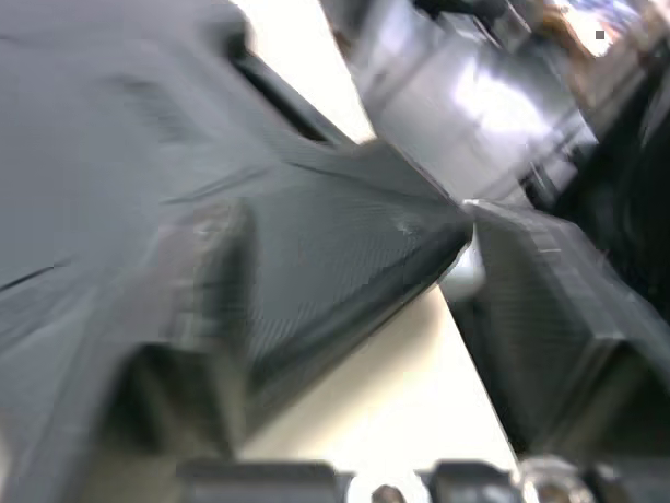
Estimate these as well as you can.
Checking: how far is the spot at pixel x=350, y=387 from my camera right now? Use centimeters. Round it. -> 19 centimeters
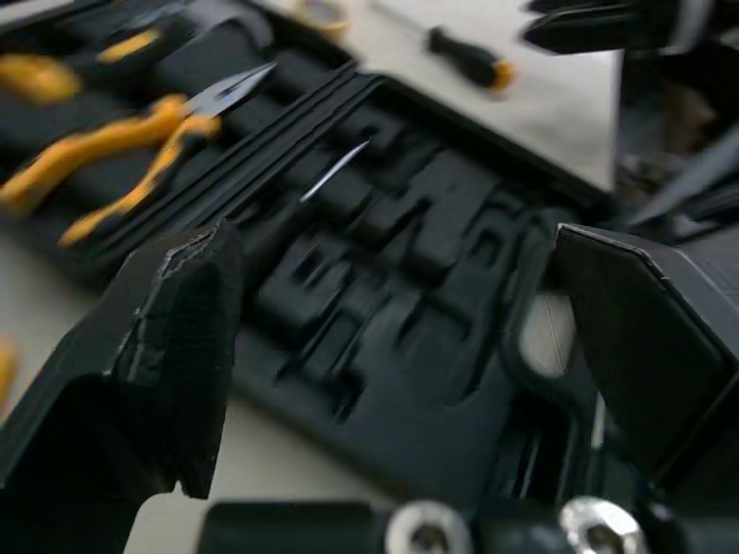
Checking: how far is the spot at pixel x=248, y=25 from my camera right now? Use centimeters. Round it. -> 30 centimeters
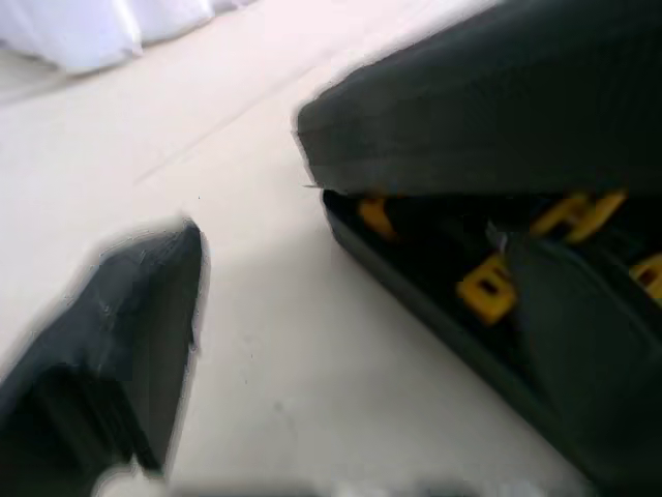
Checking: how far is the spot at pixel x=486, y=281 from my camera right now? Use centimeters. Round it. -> 12 centimeters
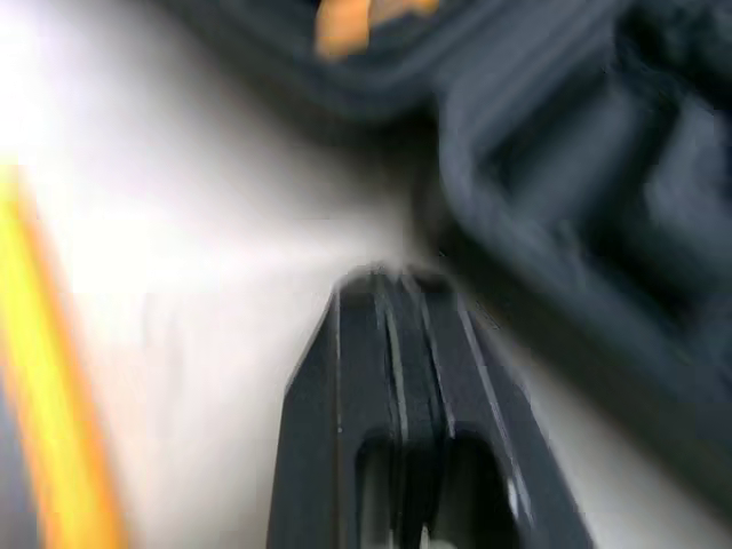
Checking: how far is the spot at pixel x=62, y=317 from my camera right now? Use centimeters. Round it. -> 10 centimeters
